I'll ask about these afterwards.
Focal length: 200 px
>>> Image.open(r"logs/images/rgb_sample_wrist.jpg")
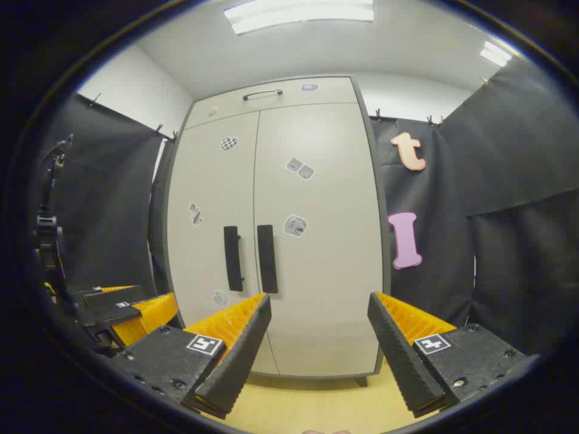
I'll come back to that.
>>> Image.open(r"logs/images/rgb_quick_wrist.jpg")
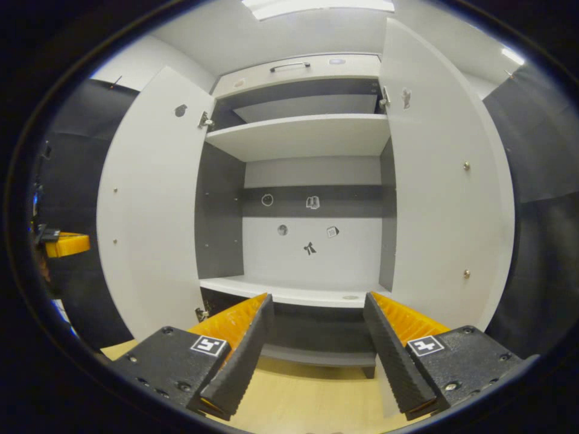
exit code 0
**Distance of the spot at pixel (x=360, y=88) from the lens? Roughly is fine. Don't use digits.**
Twenty centimetres.

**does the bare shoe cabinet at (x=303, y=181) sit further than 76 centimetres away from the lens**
No.

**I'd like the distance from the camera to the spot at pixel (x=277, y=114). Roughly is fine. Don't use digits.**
Twenty-eight centimetres.

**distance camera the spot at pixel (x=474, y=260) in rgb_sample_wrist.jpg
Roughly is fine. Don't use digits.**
Sixty-seven centimetres.

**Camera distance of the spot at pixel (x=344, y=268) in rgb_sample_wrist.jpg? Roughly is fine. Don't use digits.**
Thirty-five centimetres.

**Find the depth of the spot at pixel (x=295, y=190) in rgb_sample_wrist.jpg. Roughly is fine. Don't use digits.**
Thirty-nine centimetres.

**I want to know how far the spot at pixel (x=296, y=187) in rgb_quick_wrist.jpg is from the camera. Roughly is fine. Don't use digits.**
Thirty-one centimetres.

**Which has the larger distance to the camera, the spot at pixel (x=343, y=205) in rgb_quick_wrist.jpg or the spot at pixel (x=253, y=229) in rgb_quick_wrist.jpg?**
The spot at pixel (x=253, y=229) in rgb_quick_wrist.jpg.

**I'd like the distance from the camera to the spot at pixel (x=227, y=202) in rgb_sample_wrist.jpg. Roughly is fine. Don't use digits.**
Forty-two centimetres.

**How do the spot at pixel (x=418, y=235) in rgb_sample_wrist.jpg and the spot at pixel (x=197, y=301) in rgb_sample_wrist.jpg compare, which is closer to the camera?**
The spot at pixel (x=197, y=301) in rgb_sample_wrist.jpg.

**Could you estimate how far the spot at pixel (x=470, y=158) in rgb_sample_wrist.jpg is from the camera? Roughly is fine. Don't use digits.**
Sixty-seven centimetres.

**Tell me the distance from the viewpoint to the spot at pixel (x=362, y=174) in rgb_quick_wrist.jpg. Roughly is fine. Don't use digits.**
Twenty-eight centimetres.

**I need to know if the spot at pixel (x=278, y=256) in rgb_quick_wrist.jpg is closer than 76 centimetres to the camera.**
Yes.

